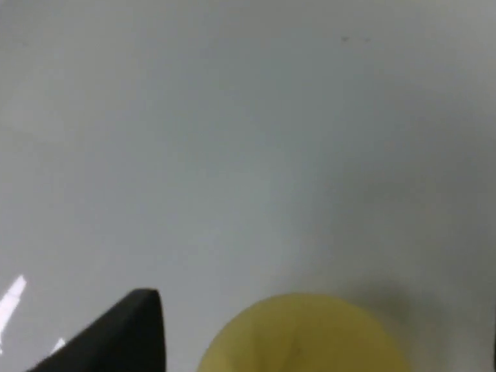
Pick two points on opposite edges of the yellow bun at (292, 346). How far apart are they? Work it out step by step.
True size ≈ 4.8 cm
Endpoints: (209, 346), (397, 346)
Size in the image = 397 − 209 = 188 px
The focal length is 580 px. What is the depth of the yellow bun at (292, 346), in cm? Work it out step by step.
Depth = focal length × true size ÷ size in the image = 580 × 4.8 ÷ 188 = 14.8 cm
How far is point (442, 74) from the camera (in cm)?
18.2
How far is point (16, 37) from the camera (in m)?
0.25
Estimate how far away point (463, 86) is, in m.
0.18
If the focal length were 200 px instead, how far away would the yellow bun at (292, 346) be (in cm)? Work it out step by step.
Depth = focal length × true size ÷ size in the image = 200 × 4.8 ÷ 188 = 5.1 cm
